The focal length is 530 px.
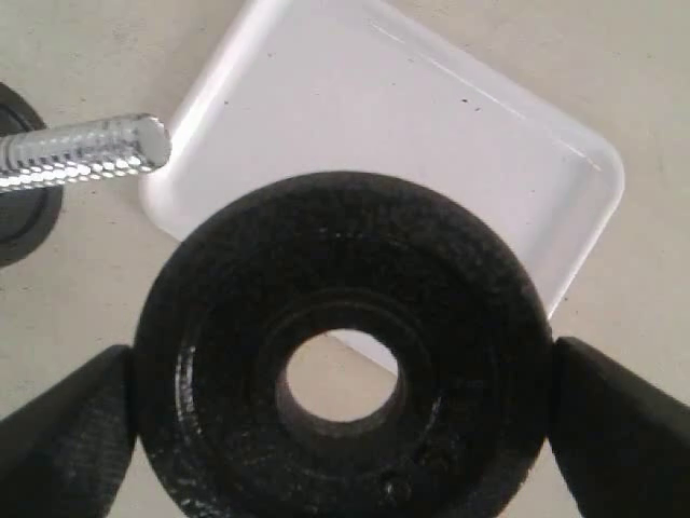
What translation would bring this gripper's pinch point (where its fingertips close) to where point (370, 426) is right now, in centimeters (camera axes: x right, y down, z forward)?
(0.4, 0.5, -1.0)

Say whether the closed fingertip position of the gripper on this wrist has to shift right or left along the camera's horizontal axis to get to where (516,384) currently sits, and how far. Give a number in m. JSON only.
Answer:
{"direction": "right", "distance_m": 0.032}

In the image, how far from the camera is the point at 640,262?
1.118 ft

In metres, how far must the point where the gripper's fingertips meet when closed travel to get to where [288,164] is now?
0.238

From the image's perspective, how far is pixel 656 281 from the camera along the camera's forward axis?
1.117ft

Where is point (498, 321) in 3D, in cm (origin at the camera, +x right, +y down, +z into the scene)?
(3.0, 1.6, 10.2)

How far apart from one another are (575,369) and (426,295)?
0.109 ft

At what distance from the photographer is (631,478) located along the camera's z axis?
0.089 metres

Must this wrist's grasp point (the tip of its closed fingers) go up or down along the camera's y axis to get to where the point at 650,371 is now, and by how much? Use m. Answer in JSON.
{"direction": "down", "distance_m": 0.051}

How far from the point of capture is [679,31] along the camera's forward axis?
0.347 meters

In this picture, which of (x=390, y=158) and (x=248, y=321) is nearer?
(x=248, y=321)

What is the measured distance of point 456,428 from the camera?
0.106m

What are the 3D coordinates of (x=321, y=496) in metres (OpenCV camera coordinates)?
(-0.004, 0.050, 0.104)

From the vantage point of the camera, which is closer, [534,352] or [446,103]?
[534,352]

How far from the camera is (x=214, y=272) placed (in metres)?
0.099

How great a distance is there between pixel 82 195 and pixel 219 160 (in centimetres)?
9.0

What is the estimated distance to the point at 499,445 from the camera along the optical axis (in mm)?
105

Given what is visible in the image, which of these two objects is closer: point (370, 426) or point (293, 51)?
point (370, 426)

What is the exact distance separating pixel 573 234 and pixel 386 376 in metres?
0.148

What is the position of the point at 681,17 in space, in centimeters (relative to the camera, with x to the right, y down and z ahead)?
(22.0, -14.2, 34.7)

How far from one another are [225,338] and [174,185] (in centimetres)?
25.8

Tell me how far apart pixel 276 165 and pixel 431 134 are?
4.01 inches

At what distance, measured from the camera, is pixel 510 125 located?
1.123ft

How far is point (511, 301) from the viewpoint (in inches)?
4.01
